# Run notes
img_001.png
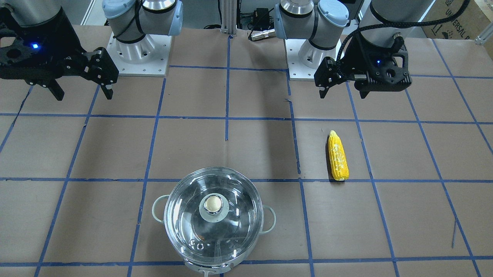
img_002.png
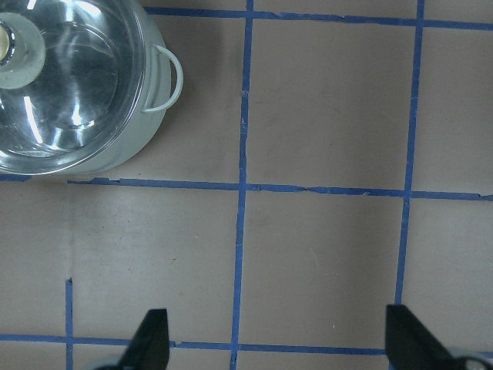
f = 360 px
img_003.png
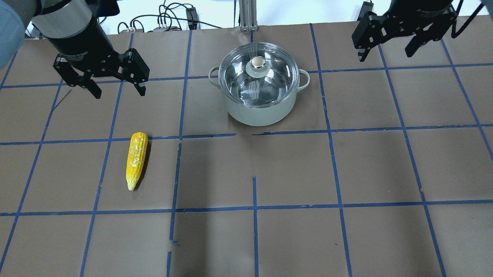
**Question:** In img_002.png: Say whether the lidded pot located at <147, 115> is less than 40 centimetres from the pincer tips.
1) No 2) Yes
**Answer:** 2

